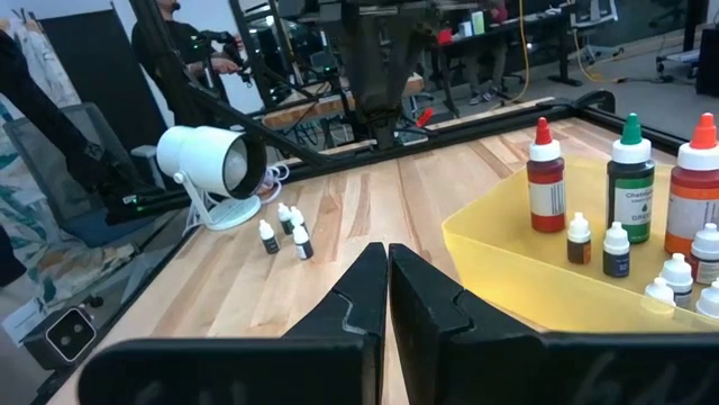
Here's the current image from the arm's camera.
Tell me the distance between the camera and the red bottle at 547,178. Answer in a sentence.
The red bottle at 547,178 is at a depth of 36.0 cm.

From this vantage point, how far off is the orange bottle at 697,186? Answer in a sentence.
Relative to the camera, the orange bottle at 697,186 sits at a depth of 27.7 cm.

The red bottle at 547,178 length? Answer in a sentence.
At its longest, the red bottle at 547,178 measures roughly 12.1 cm.

